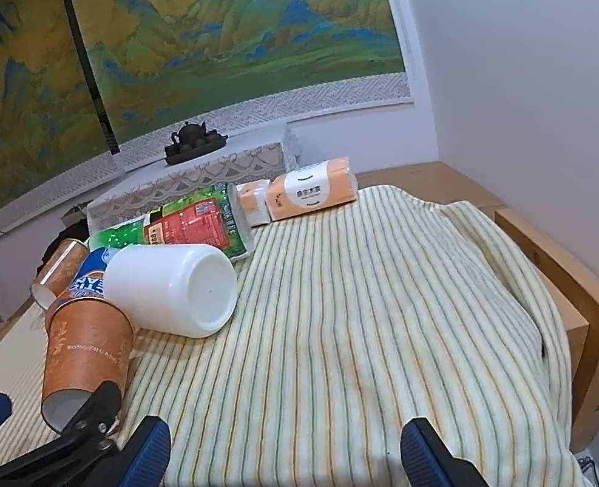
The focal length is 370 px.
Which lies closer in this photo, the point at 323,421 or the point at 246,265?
the point at 323,421

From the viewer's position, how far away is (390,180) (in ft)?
5.403

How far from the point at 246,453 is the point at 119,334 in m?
0.132

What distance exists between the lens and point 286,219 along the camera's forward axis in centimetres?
48.8

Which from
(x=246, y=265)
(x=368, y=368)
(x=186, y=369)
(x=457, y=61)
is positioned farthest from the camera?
(x=457, y=61)

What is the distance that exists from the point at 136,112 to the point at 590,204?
1888 mm

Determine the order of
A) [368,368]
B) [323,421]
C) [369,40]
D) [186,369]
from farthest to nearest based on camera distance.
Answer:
[369,40]
[186,369]
[368,368]
[323,421]

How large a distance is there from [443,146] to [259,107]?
89.5 cm

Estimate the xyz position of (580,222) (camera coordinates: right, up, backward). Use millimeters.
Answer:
(725, 98, -775)

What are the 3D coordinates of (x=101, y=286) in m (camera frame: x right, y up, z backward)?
(-0.179, -0.032, -0.305)

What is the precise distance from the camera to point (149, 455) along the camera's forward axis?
3.31 inches

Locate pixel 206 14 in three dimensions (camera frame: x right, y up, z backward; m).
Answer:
(-0.418, 1.126, -1.522)

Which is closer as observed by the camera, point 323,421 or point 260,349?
point 323,421

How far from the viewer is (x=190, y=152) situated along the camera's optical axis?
4.260ft

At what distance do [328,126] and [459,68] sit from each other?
701 mm

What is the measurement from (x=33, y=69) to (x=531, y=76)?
222.6 cm

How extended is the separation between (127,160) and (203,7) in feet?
2.887

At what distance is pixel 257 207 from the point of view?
0.475 metres

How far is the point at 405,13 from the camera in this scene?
151.8 centimetres

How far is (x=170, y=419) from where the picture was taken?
20.4cm

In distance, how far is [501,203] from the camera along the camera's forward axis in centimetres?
119.8

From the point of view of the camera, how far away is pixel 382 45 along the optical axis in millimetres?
1595
